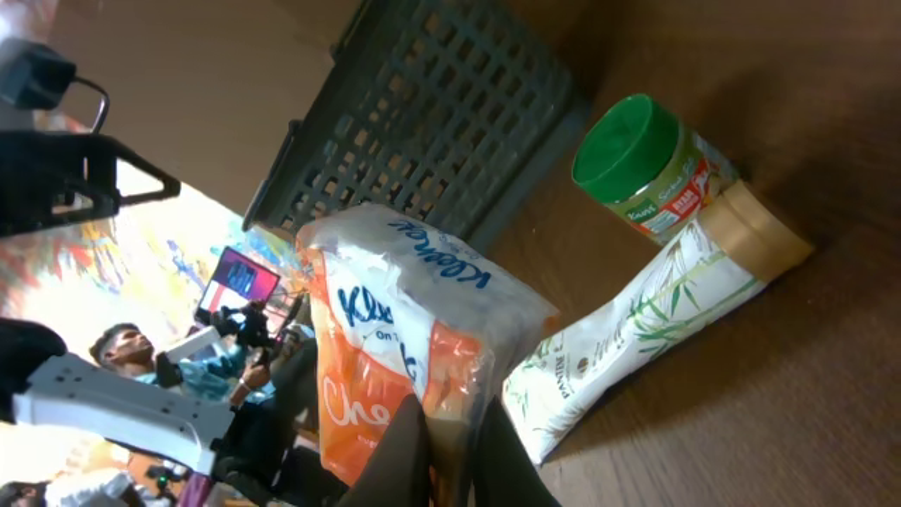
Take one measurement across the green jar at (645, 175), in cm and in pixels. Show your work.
Real size ≈ 6.3 cm
Opposite edges: (615, 212), (686, 127)
Size in pixels = √((686 - 615)² + (212 - 127)²) = 111 px
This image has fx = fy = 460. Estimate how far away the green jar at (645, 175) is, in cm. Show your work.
Distance from the camera = focal length · real size / size in pixels = 460 · 6.3 / 111 = 26.1 cm
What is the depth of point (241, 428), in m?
0.50
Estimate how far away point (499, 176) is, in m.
0.58
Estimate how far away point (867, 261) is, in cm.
20.1
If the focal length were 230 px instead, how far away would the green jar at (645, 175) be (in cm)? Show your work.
Distance from the camera = focal length · real size / size in pixels = 230 · 6.3 / 111 = 13.1 cm
